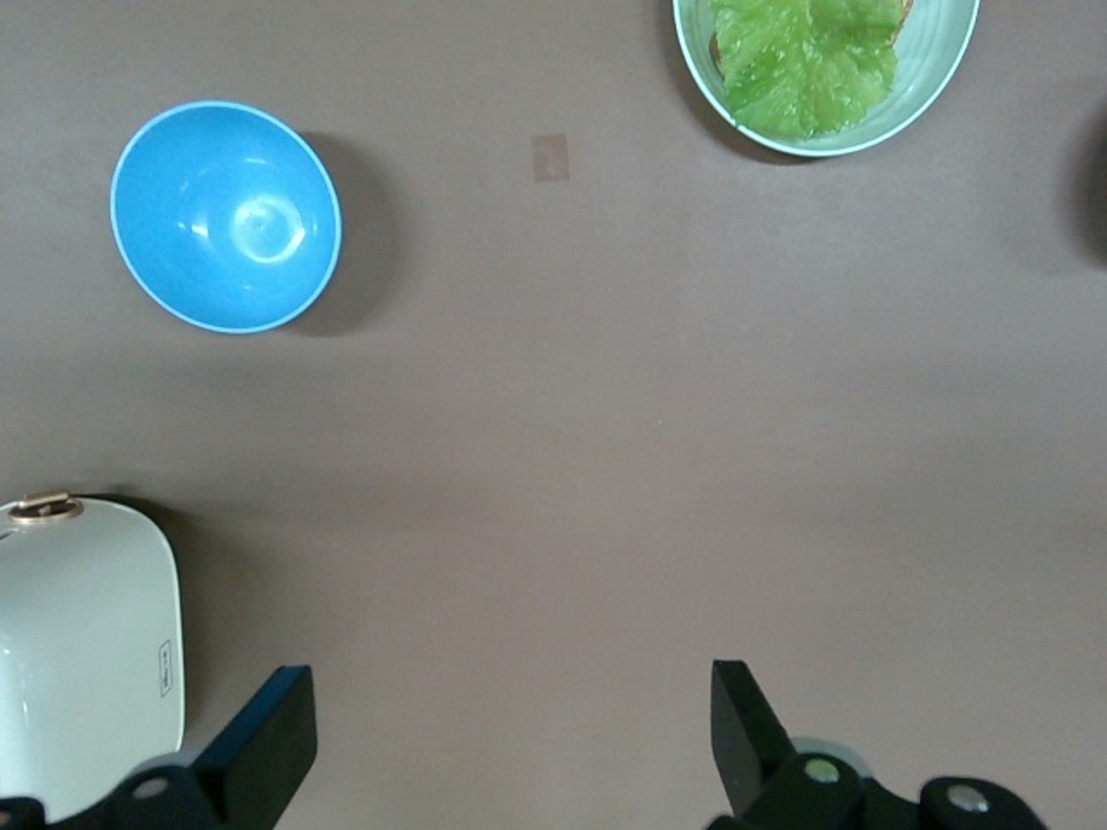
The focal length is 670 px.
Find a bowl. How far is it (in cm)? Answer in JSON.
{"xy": [225, 199], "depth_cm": 43.8}
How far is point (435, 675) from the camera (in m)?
0.534
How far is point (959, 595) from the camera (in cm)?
54.1
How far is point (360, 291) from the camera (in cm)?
46.6
